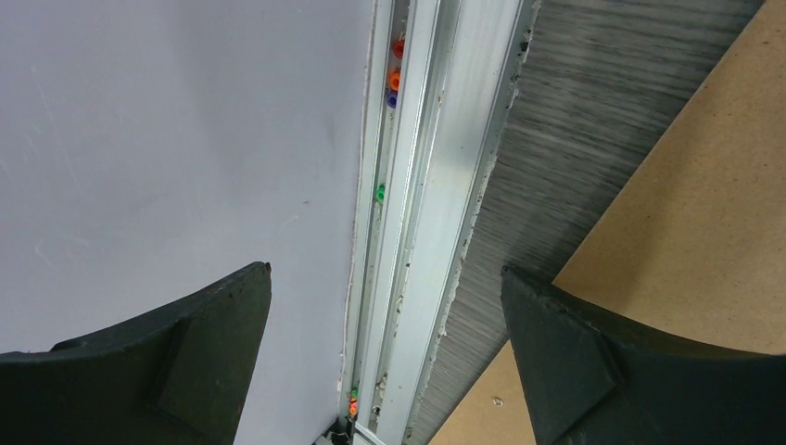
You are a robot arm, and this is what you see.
**Please report the left/right offset of the brown backing board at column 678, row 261 from the gripper.**
right 84 millimetres

